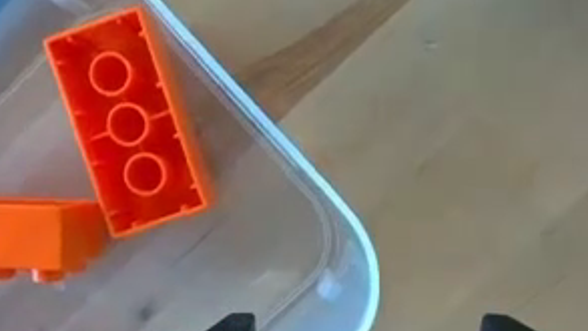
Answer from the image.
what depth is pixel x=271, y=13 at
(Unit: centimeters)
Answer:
approx. 22.4 centimeters
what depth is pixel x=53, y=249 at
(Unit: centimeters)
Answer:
approx. 19.3 centimeters
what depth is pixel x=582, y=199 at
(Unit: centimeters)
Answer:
approx. 21.3 centimeters
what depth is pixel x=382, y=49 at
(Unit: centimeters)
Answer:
approx. 22.0 centimeters
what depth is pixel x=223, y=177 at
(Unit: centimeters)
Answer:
approx. 22.5 centimeters
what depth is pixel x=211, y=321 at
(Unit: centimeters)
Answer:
approx. 22.6 centimeters
